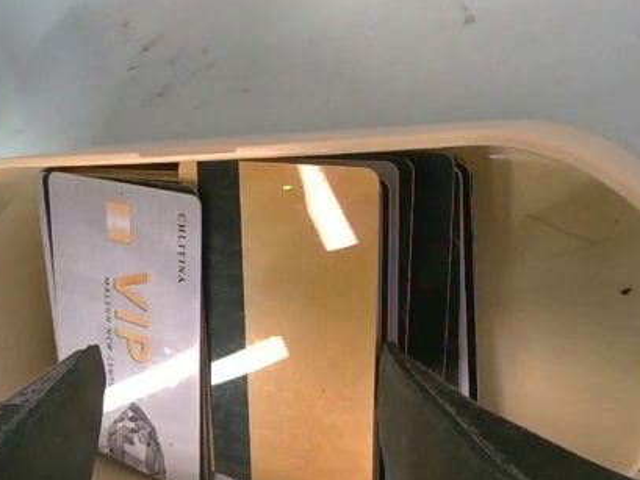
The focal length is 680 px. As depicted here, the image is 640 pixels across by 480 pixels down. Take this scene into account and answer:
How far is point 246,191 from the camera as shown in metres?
0.152

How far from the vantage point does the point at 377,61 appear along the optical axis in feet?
0.532

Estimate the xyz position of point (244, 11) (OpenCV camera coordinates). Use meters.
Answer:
(-0.020, -0.058, 0.175)

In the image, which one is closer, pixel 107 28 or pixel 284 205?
pixel 284 205

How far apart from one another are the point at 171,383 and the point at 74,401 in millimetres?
59

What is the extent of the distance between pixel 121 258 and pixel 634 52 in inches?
4.89

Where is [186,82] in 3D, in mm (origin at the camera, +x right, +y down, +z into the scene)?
(-37, -44, 188)

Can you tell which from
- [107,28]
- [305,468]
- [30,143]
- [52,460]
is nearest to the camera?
[52,460]

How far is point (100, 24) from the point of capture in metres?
0.197

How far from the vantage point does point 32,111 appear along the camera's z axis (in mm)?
218

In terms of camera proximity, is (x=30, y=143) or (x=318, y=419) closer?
(x=318, y=419)

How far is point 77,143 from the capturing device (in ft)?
0.693

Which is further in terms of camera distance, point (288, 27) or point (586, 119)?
point (288, 27)

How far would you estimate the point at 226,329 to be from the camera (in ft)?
0.535

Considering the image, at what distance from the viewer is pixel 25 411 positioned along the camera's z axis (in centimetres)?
9.8

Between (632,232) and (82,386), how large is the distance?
0.369 feet

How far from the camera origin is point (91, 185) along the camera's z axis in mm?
171

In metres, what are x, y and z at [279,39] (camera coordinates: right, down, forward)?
(-0.011, -0.050, 0.172)

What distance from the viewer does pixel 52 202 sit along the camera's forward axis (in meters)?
0.180

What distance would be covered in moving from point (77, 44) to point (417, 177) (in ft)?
0.390

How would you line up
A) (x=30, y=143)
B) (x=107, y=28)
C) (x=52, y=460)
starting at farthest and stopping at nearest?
(x=30, y=143)
(x=107, y=28)
(x=52, y=460)

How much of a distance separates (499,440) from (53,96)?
176 mm

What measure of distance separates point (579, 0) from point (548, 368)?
0.077m
